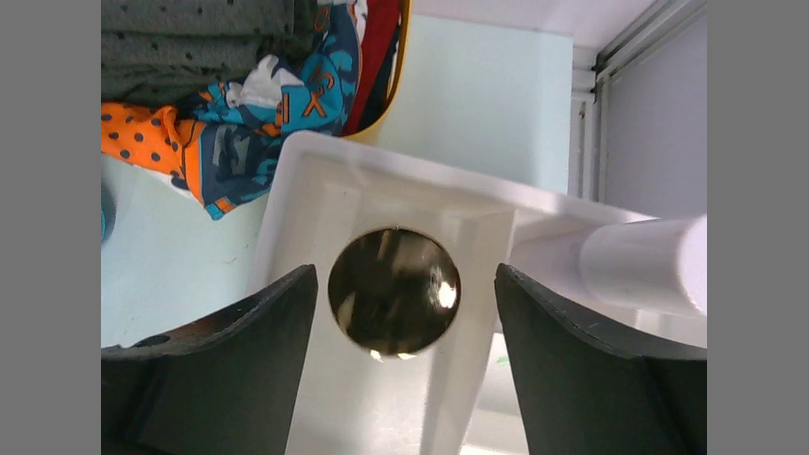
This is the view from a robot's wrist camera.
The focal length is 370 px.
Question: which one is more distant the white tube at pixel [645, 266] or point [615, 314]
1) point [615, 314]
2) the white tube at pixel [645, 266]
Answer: 1) point [615, 314]

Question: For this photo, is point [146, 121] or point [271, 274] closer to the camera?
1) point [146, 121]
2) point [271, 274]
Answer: 2) point [271, 274]

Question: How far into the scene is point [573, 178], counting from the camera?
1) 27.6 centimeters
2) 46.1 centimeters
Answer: 2) 46.1 centimeters

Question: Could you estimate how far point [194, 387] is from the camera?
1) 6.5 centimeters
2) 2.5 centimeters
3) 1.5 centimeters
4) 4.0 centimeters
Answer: 1) 6.5 centimeters

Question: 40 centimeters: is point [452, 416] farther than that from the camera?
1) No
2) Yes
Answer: 1) No

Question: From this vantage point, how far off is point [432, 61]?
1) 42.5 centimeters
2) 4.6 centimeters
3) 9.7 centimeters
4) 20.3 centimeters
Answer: 1) 42.5 centimeters

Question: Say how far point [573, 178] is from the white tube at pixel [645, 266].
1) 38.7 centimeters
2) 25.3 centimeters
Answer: 1) 38.7 centimeters

